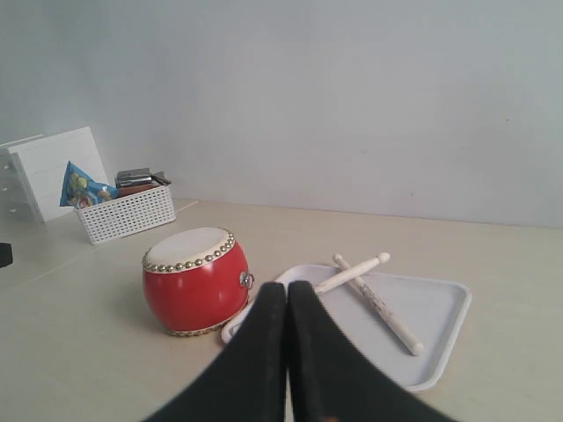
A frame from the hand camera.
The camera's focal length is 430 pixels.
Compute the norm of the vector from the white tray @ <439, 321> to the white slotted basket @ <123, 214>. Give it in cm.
approx 72.8 cm
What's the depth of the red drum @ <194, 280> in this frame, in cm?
The camera is 52.3 cm from the red drum @ <194, 280>.
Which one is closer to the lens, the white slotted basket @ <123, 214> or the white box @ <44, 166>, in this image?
The white slotted basket is closest.
